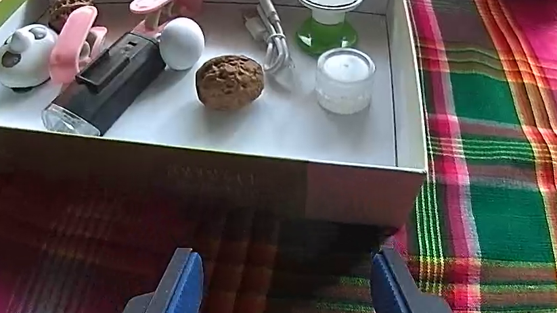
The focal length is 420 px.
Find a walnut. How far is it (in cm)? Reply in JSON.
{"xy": [231, 80], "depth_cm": 17.1}
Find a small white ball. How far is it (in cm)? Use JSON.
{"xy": [182, 41], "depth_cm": 19.4}
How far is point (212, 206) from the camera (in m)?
0.155
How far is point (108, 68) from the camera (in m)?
0.177
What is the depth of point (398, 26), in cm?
19.6
